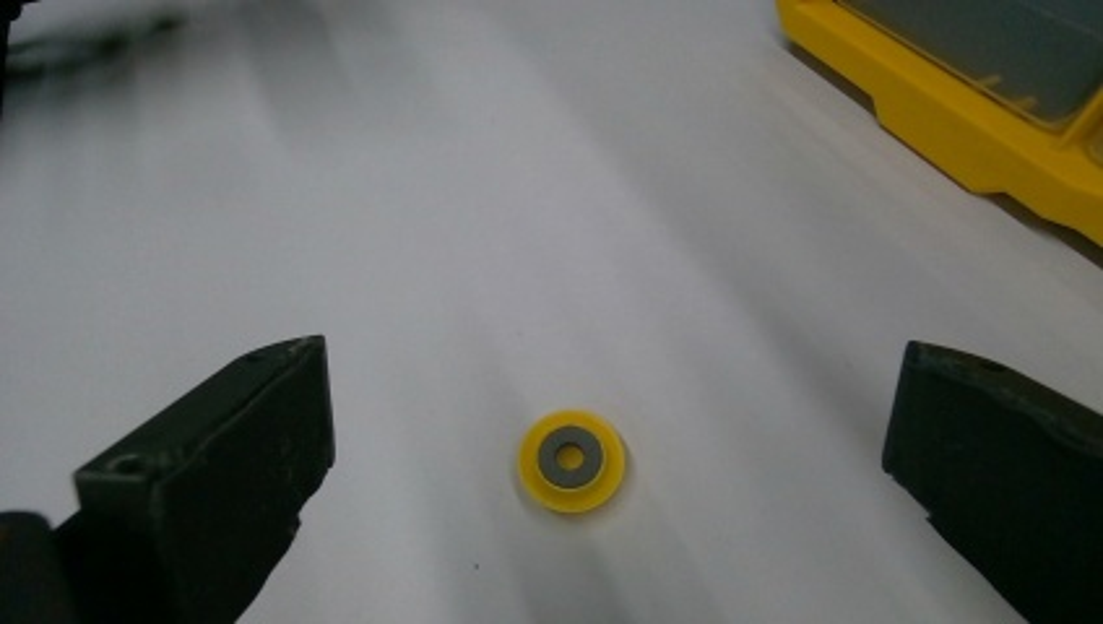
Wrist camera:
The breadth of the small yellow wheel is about 2.9cm.
